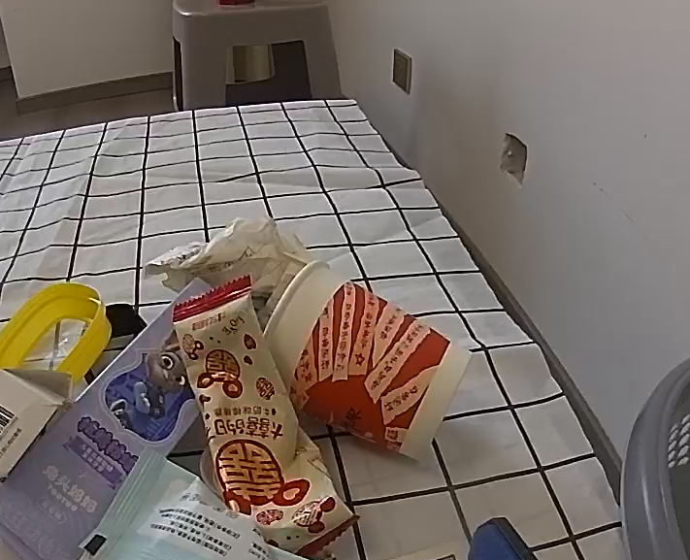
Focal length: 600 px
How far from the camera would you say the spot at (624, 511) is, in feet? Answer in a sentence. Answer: The distance from the camera to the spot at (624, 511) is 0.8 ft.
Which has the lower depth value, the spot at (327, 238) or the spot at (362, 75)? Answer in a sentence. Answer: Comparing the spot at (327, 238) with the spot at (362, 75), the nearer to the camera is the spot at (327, 238).
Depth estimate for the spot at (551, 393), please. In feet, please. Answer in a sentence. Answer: By my estimate, the spot at (551, 393) is 1.0 ft from the camera.
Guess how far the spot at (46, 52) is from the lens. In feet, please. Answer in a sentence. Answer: Relative to the camera, the spot at (46, 52) sits at a depth of 5.9 ft.
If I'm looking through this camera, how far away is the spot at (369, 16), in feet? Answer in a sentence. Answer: Relative to the camera, the spot at (369, 16) sits at a depth of 4.8 ft.
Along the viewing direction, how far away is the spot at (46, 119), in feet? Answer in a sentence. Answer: The distance between the lens and the spot at (46, 119) is 6.0 ft.
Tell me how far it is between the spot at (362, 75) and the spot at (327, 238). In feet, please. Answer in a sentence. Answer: A string stretched from the spot at (362, 75) to the spot at (327, 238) would measure 4.3 ft.
